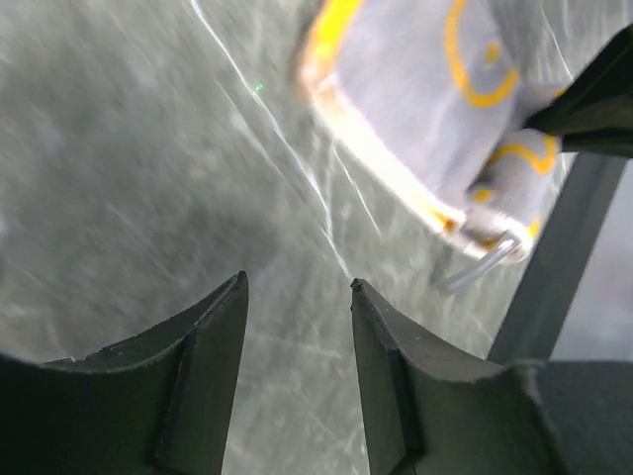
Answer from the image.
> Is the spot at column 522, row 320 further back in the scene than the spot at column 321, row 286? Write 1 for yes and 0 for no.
1
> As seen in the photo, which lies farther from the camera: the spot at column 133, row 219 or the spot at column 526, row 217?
The spot at column 526, row 217.
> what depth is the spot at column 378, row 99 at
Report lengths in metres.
0.200 metres.
